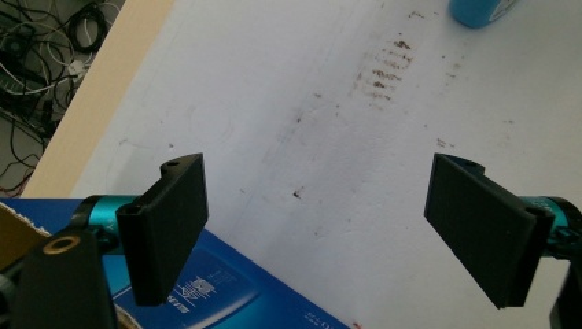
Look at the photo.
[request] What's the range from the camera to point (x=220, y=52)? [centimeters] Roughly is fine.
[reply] 33cm.
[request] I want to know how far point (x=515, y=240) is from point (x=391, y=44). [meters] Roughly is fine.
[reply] 0.27m.
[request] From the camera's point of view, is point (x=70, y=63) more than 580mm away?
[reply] Yep.
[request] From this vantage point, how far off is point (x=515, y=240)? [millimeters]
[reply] 69mm.
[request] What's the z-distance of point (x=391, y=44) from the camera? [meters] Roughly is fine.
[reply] 0.29m.
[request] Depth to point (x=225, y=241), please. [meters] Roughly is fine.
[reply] 0.31m.
